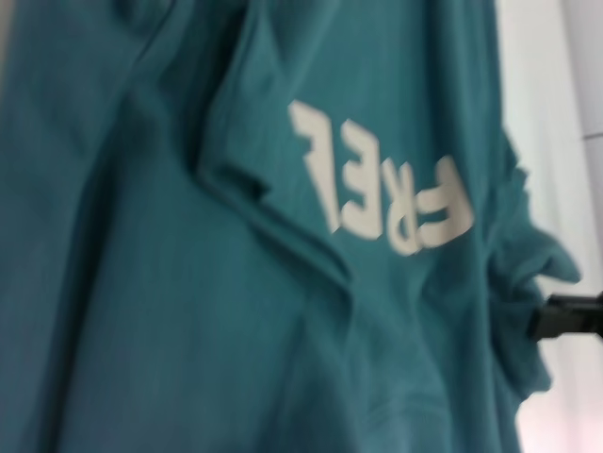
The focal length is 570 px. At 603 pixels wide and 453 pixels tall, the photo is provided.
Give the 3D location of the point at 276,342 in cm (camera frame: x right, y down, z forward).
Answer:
(-0.7, 3.9, 20.2)

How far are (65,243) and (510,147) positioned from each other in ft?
1.21

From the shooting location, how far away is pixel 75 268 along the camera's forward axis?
141 millimetres

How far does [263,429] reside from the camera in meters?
0.19

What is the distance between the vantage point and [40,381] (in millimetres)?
132

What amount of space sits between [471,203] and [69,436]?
251 millimetres

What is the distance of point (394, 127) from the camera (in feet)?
1.00

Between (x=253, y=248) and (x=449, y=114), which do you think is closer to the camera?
(x=253, y=248)

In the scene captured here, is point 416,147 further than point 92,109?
Yes

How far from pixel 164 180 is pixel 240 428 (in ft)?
0.27

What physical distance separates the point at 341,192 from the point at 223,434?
121 millimetres

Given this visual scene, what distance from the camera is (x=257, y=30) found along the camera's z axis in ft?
0.61

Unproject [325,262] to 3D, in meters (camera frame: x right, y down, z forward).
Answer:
(0.012, 0.013, 0.231)

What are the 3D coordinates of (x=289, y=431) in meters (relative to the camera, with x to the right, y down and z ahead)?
(-0.002, 0.068, 0.195)

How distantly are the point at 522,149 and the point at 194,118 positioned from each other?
41.8 centimetres

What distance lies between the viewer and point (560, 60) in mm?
714

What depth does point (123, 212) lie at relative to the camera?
0.15 m

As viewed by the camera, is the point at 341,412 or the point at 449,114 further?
the point at 449,114

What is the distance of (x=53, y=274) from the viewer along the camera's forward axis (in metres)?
0.14

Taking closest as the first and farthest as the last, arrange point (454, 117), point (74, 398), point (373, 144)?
point (74, 398) → point (373, 144) → point (454, 117)

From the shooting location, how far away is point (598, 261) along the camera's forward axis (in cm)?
73.9

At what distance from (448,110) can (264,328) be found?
201mm

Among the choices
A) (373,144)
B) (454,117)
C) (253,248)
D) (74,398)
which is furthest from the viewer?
(454,117)
